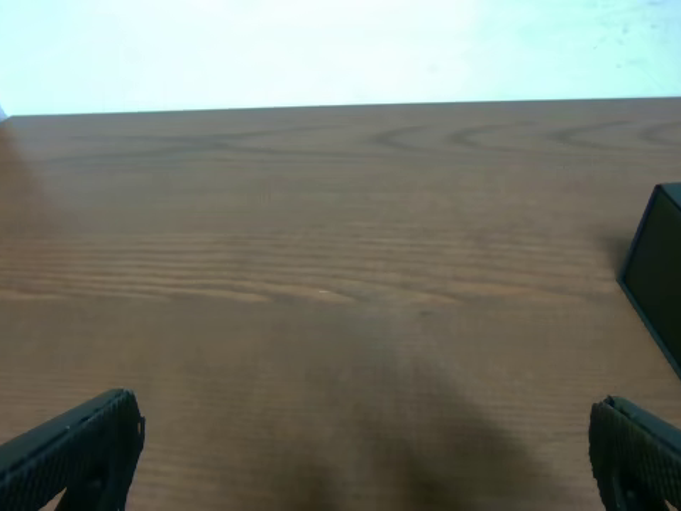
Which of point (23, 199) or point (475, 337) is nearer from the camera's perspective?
point (475, 337)

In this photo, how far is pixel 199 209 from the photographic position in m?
0.440

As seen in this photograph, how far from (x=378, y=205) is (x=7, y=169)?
433 millimetres

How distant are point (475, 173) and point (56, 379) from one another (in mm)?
380

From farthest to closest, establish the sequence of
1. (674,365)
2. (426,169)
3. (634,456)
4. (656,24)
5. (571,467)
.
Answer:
(656,24), (426,169), (674,365), (571,467), (634,456)

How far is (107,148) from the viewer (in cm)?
56.3

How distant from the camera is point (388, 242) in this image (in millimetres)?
376

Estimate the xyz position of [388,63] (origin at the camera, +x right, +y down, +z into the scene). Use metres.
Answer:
(0.058, -0.234, 0.557)

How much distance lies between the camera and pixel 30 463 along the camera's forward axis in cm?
6.8

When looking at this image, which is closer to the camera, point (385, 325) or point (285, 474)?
point (285, 474)

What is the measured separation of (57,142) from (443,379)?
0.559m

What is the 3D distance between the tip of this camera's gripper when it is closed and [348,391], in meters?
0.184

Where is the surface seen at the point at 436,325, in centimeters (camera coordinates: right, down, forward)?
(6.4, 4.7, 30.4)

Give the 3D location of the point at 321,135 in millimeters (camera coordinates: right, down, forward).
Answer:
(-21, -139, 537)

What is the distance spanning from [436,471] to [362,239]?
0.650 feet

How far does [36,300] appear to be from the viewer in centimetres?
36.4

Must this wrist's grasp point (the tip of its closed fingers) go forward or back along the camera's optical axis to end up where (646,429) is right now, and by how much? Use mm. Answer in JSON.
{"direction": "back", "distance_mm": 20}

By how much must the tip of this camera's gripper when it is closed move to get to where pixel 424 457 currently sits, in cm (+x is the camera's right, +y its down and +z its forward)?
(3.9, 7.2, 14.2)

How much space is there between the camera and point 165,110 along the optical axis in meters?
0.634

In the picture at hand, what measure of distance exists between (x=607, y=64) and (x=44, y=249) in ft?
2.054

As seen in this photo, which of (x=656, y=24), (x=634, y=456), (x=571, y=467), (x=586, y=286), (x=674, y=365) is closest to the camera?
(x=634, y=456)

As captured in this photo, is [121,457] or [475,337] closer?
[121,457]

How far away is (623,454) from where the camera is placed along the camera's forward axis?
0.265 ft

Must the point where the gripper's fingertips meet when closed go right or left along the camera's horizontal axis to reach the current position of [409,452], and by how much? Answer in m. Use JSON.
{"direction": "right", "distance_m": 0.032}

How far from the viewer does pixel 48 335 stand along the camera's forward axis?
0.334 meters

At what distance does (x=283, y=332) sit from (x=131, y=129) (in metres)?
0.420

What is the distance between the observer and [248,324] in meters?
0.322
